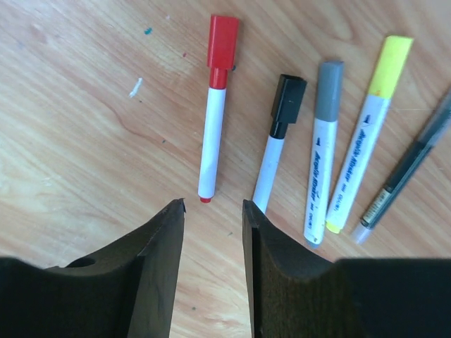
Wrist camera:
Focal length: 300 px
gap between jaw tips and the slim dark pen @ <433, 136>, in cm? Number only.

13.6

